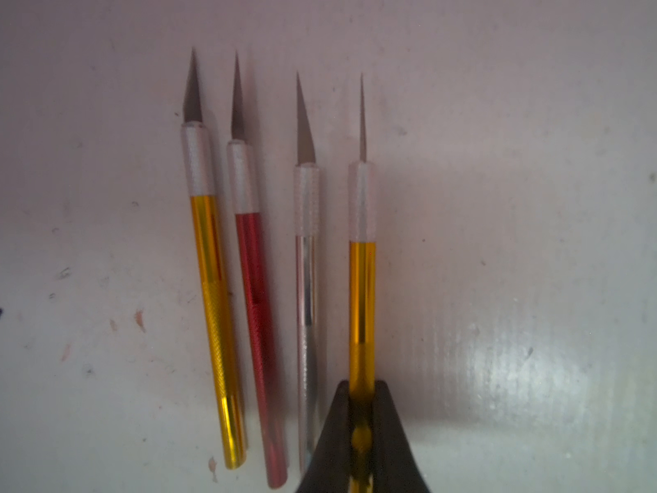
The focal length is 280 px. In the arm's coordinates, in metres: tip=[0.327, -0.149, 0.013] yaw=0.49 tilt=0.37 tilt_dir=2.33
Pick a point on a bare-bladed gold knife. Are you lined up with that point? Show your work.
Bare-bladed gold knife: pixel (362, 289)
Going straight down, the gripper lands at: (359, 398)
Gap right in the picture ≈ 0.001 m
Gap up in the picture ≈ 0.039 m
Picture right, in the arm's axes = (cos(yaw), sin(yaw)) = (cos(0.49), sin(0.49)) = (0.882, 0.471)
Picture up, in the arm's axes = (-sin(yaw), cos(yaw)) = (-0.471, 0.882)
Move = gap right × picture right + gap up × picture up = 0.001 × (0.882, 0.471) + 0.039 × (-0.471, 0.882) = (-0.017, 0.035) m
New position = tip + move = (0.327, -0.149) + (-0.017, 0.035) = (0.310, -0.114) m
Length of the move = √((-0.017)² + 0.035²) = 0.039 m
Lined up (within 0.02 m)? 0.039 ≥ 0.02, so no
